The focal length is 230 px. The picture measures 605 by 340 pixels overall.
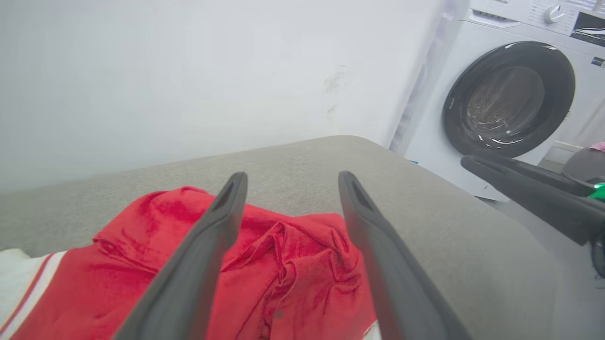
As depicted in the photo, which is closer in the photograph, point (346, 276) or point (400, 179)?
point (346, 276)

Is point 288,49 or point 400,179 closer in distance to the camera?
point 400,179

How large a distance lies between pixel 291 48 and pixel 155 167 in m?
0.433

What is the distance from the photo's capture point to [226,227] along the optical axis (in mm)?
79

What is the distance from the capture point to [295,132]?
28.83 inches

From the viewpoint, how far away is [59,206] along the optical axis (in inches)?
10.38

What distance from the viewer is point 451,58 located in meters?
0.684

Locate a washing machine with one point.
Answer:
(511, 104)

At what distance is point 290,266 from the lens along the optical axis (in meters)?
0.187

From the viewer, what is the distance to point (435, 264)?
0.291 meters

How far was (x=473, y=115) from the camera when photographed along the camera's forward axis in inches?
31.48

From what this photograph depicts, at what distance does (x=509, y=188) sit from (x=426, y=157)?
724 mm

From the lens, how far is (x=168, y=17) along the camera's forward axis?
1.386ft

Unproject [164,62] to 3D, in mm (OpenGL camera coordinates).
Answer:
(-269, 199, -452)

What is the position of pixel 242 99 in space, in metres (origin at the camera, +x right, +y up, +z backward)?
(-0.147, 0.157, -0.582)

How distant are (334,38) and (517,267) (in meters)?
0.646

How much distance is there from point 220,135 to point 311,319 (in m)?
0.508

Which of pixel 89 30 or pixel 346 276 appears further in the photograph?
pixel 89 30
